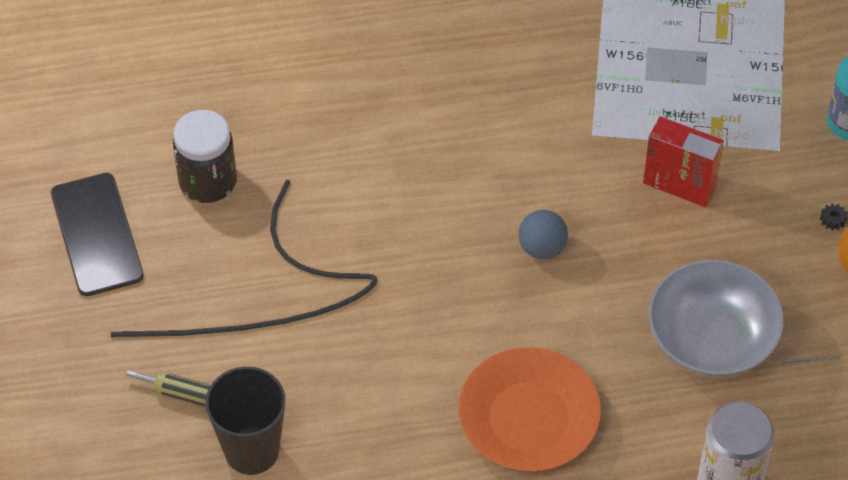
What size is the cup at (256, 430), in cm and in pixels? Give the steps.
Physical span ≈ 11.2 cm
Edges: (232, 369), (271, 466)
Span in pixels = √((271 - 232)² + (466 - 369)²) = 105 px
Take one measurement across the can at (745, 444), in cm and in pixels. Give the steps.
Physical span ≈ 6.4 cm
Edges: (705, 437), (770, 449)
Span in pixels = √((770 - 705)² + (449 - 437)²) = 66 px
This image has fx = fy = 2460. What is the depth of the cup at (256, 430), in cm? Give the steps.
Distance from the camera = focal length × physical span / span in pixels = 2460 × 11.2 / 105 = 262.4 cm
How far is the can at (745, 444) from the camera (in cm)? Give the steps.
Distance from the camera = focal length × physical span / span in pixels = 2460 × 6.4 / 66 = 238.5 cm
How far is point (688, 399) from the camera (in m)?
2.569
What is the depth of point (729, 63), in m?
2.813
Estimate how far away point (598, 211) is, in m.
2.701
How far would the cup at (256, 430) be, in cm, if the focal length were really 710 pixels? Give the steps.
Distance from the camera = focal length × physical span / span in pixels = 710 × 11.2 / 105 = 75.7 cm
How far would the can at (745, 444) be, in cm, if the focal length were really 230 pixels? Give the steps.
Distance from the camera = focal length × physical span / span in pixels = 230 × 6.4 / 66 = 22.3 cm
